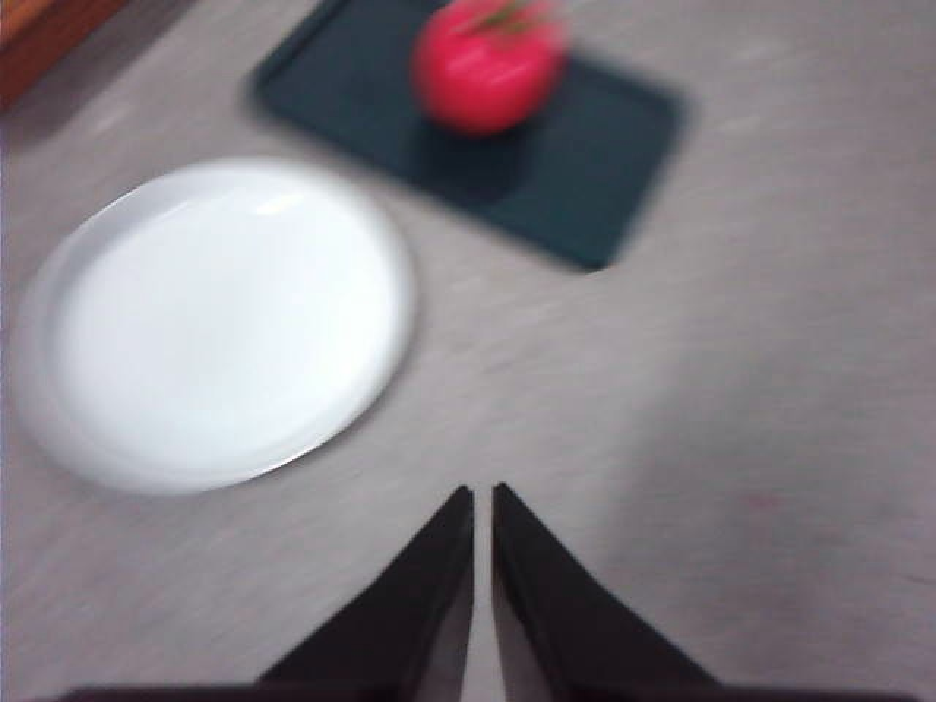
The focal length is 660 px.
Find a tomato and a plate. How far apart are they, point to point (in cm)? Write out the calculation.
Tomato: at (489, 60), depth ~ 38.2 cm
Plate: at (220, 321), depth ~ 35.8 cm
Difference in the image plane ~ 21.0 cm
Depth difference = 38.2 - 35.8 = 2.4 cm
Straight-line distance = sqrt(difference in the image plane**2 + depth difference**2) = sqrt(21.0**2 + 2.4**2) = 21.1 cm
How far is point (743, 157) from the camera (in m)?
0.462
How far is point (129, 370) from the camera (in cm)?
33.9
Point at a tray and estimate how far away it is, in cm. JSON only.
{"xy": [584, 174], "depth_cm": 43.2}
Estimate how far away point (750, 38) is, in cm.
51.9
